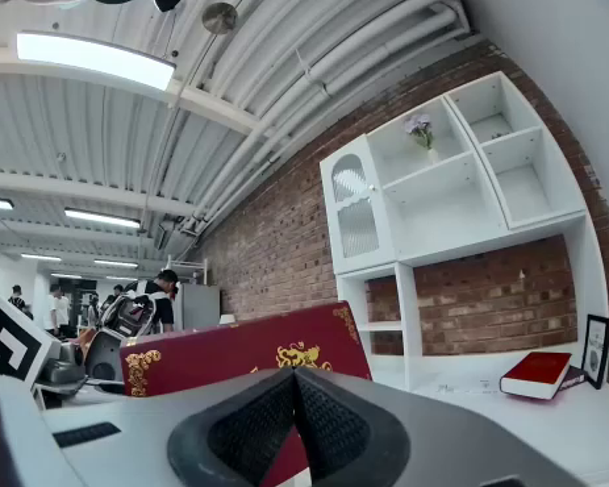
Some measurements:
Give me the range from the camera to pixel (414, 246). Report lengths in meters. about 0.914 meters
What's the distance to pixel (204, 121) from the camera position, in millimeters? about 1729 millimeters
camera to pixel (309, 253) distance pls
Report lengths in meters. about 1.508 meters
